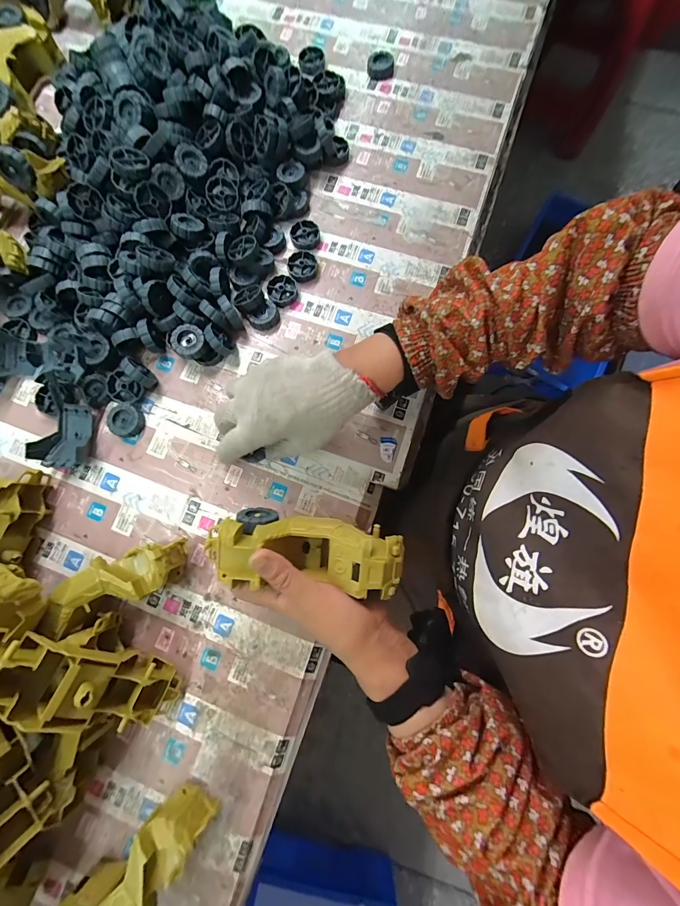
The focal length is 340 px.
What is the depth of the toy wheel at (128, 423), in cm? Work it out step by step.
Edges: (105, 421), (145, 421)
Real size ≈ 4.7 cm
Size in the image = 145 − 105 = 40 px
Distance from the camera = focal length × real size / size in the image = 340 × 4.7 / 40 = 40.0 cm
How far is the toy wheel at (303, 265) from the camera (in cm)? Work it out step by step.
Edges: (303, 251), (303, 283)
Real size ≈ 4.2 cm
Size in the image = 283 − 251 = 32 px
Distance from the camera = focal length × real size / size in the image = 340 × 4.2 / 32 = 44.6 cm
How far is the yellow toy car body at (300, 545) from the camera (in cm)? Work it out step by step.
Edges: (204, 545), (402, 564)
Real size ≈ 17.7 cm
Size in the image = √((402 − 204)² + (564 − 545)²) = 199 px
Distance from the camera = focal length × real size / size in the image = 340 × 17.7 / 199 = 30.2 cm
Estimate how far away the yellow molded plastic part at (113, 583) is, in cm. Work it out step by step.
Edges: (41, 621), (187, 552)
Real size ≈ 16.8 cm
Size in the image = √((187 − 41)² + (621 − 552)²) = 161 px
Distance from the camera = focal length × real size / size in the image = 340 × 16.8 / 161 = 35.5 cm
